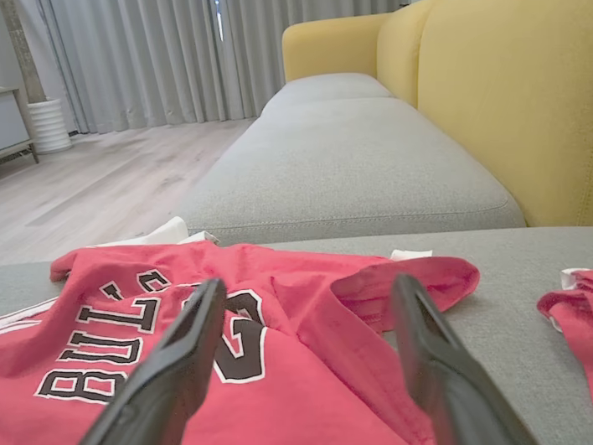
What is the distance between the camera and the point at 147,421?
0.068m

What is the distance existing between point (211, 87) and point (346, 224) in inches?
127.85

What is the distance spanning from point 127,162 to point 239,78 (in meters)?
1.391

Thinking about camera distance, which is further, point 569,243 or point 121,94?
point 121,94

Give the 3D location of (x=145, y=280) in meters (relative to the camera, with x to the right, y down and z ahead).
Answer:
(-0.125, 0.048, 0.342)

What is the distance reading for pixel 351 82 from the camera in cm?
209.5

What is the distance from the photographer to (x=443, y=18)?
3.898 ft

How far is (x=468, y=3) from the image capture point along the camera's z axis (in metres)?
0.979

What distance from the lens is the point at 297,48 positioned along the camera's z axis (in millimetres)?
2680

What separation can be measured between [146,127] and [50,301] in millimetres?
3603

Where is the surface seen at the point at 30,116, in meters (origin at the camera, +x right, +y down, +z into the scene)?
(-1.746, -0.690, 2.779)

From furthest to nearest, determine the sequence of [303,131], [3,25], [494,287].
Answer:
[3,25], [303,131], [494,287]

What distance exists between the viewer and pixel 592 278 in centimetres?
25.3

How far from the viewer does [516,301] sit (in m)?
0.299

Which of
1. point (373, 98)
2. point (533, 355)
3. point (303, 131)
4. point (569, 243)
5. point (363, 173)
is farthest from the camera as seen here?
point (373, 98)

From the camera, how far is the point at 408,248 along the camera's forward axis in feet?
1.319

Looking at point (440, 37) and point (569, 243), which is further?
point (440, 37)

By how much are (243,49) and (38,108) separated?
1.564m

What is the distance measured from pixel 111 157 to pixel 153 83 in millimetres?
1143

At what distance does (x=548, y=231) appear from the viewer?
434mm

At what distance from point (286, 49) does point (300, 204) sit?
7.624ft

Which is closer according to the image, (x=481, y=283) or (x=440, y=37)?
(x=481, y=283)

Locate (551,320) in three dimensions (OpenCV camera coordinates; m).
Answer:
(0.171, 0.066, 0.268)
